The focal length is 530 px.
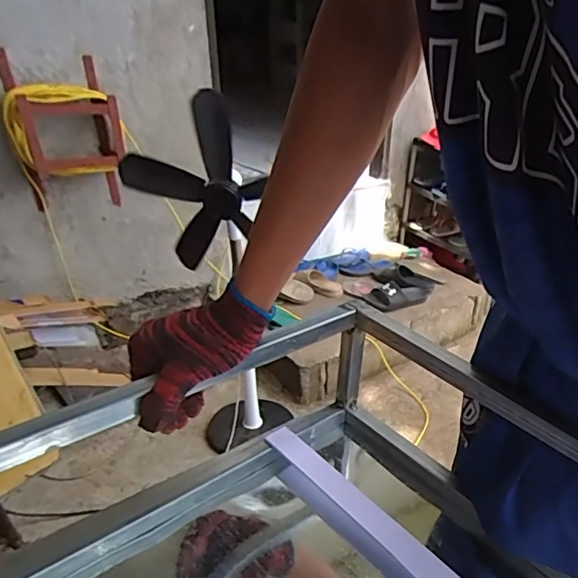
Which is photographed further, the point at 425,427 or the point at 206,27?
the point at 206,27

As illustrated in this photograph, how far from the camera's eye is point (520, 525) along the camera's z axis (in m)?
0.41

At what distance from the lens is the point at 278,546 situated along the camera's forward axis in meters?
0.63

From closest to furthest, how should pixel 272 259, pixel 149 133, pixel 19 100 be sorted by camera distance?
pixel 272 259
pixel 19 100
pixel 149 133

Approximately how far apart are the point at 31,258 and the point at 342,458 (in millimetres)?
1433

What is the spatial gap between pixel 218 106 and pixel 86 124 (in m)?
0.67

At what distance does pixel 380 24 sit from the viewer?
0.37 meters

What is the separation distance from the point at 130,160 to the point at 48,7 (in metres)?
0.64

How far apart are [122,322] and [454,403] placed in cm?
121.3

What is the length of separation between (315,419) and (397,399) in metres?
1.25

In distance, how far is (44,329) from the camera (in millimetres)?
1590

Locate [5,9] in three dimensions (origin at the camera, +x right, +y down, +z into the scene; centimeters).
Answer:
(-65.6, -64.4, 159.1)

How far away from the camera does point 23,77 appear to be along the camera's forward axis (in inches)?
65.01

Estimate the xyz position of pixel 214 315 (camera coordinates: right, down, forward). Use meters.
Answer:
(-0.058, 0.028, 0.466)

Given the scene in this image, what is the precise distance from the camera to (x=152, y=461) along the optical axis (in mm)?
1528

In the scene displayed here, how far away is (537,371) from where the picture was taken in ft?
1.27

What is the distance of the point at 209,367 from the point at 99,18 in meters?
1.53

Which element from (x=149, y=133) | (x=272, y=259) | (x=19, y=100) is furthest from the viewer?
(x=149, y=133)

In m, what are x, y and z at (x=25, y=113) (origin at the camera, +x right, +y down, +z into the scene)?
(-0.635, -0.410, 1.588)

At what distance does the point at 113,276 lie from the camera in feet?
6.36

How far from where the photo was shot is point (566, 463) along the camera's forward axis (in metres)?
0.37

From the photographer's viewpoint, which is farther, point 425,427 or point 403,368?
point 403,368

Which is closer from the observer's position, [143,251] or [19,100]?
[19,100]
